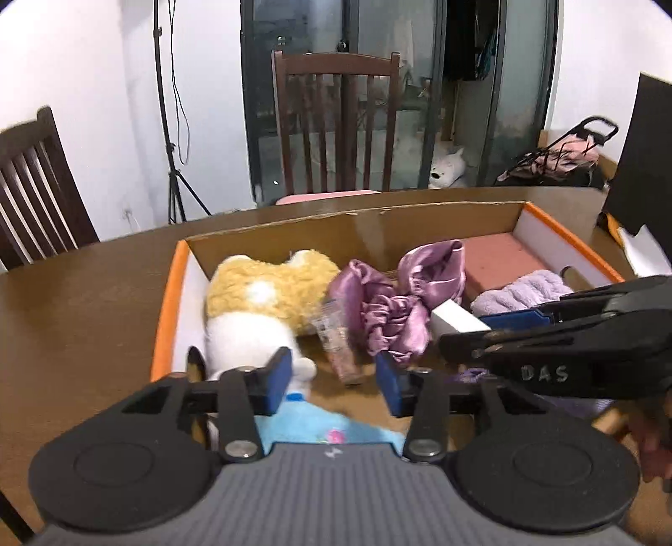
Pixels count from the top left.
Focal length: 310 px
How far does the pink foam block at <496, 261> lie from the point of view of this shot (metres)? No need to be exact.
0.26 m
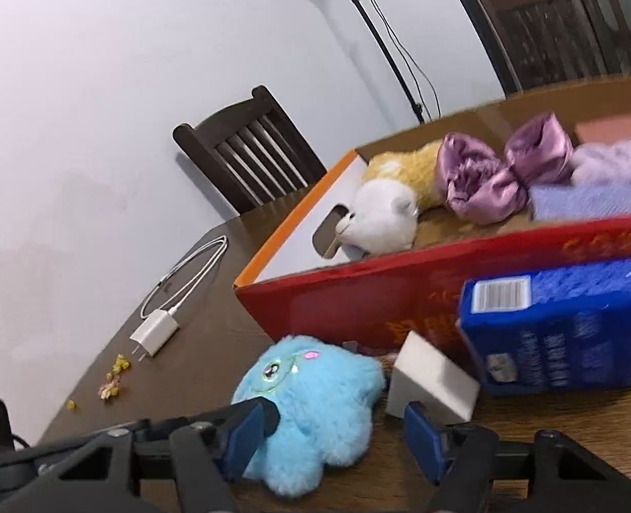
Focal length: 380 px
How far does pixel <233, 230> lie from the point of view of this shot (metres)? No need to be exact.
0.70 m
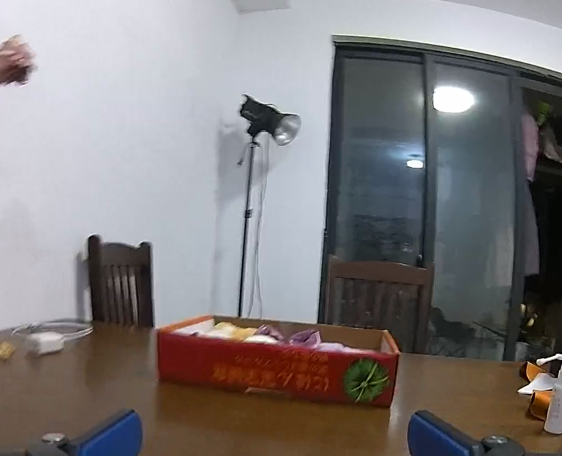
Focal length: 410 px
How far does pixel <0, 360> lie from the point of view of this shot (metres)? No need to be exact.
0.54 m
